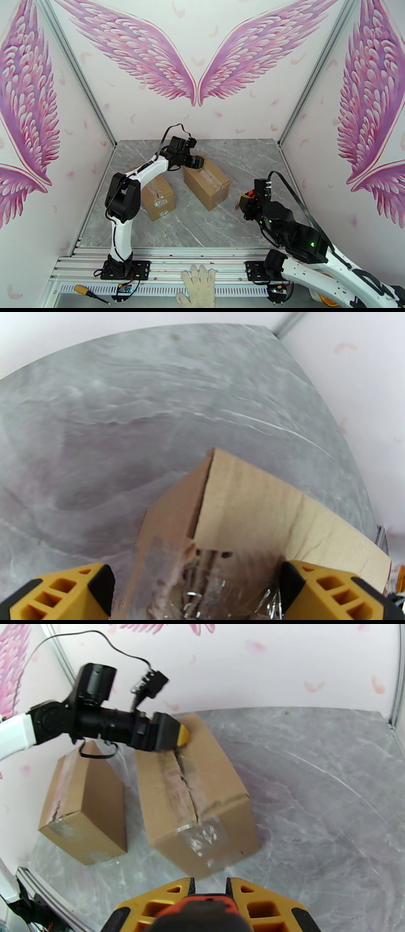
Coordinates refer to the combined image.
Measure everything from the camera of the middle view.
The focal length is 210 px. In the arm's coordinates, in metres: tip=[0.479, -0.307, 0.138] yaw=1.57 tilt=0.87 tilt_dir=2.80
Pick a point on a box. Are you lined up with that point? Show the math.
Box: at (242, 514)
Where the gripper would land if lowered vertically: (203, 575)
Error right in the picture: about 0.008 m
Error up in the picture: about 0.027 m
Picture right, in the arm's axes = (cos(yaw), sin(yaw)) = (cos(1.57), sin(1.57)) = (0.001, 1.000)
Picture up, in the arm's axes = (-sin(yaw), cos(yaw)) = (-1.000, 0.001)
Move = error right * picture right + error up * picture up = 0.008 * (0.001, 1.000) + 0.027 * (-1.000, 0.001) = (-0.027, 0.008) m
Goal = tip + move = (0.479, -0.307) + (-0.027, 0.008) = (0.452, -0.299) m
Distance to move = sqrt((-0.027)^2 + 0.008^2) = 0.028 m
Lined up (within 0.02 m)? 0.028 >= 0.02, so no
